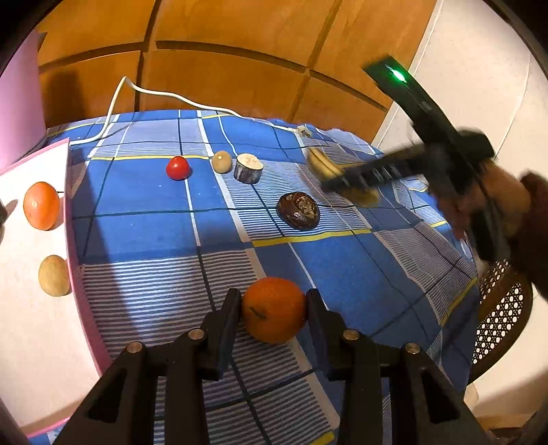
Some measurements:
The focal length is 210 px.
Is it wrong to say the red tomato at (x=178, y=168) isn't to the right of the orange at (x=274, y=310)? no
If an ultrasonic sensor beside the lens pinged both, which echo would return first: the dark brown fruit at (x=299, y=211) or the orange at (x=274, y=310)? the orange
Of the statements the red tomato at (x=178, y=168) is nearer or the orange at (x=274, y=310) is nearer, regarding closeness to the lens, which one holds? the orange is nearer
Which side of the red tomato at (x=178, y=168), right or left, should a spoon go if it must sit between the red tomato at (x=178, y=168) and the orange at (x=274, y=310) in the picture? right
